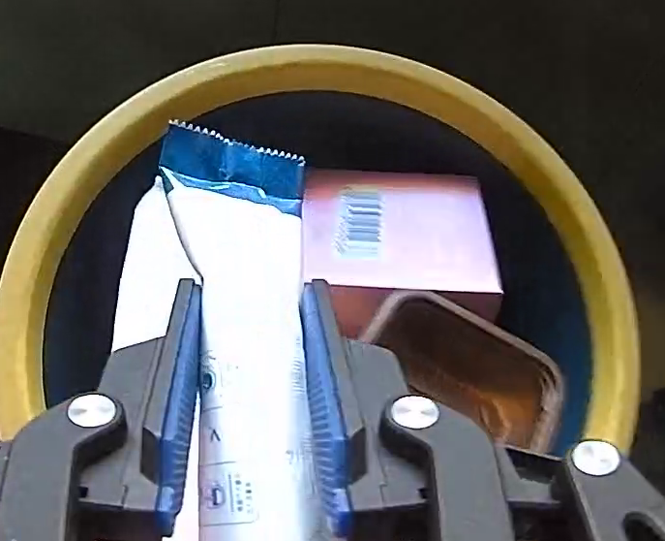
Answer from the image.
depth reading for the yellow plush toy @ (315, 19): yellow plush toy not found
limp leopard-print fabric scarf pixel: no limp leopard-print fabric scarf in this image
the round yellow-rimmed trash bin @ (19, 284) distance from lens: 17 cm
